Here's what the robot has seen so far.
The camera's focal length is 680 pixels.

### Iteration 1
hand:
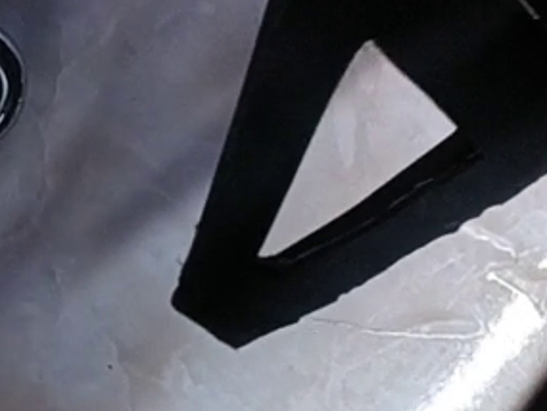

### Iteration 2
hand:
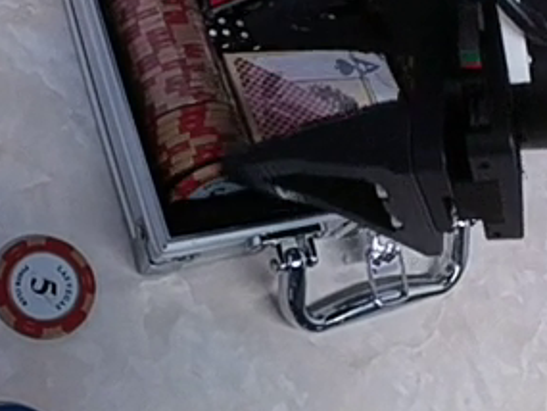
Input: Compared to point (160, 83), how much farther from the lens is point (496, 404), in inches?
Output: 2.3 inches
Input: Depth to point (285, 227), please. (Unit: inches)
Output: 10.3 inches
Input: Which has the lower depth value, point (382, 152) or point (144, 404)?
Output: Point (382, 152)
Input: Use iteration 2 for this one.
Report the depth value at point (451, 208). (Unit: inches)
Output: 8.2 inches
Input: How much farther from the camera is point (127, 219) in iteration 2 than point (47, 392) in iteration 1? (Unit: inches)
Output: 3.7 inches
